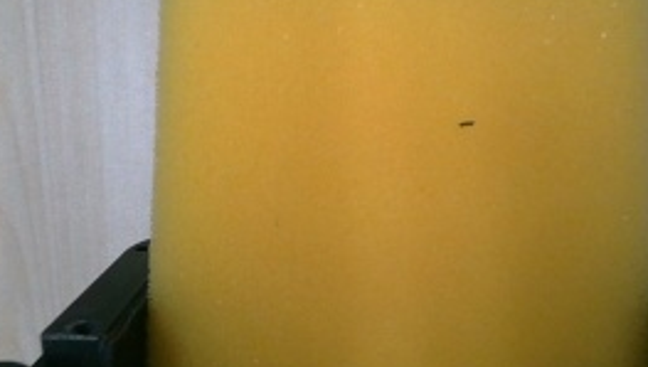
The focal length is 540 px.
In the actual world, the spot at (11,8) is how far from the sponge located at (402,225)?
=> 191 mm
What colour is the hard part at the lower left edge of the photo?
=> Black
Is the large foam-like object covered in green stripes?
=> No, it's plain yellow-orange.
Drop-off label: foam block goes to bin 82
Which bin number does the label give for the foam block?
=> Bin 82
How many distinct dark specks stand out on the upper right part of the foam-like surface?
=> One
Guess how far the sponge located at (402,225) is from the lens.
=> 67 mm
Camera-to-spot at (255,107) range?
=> 69 mm
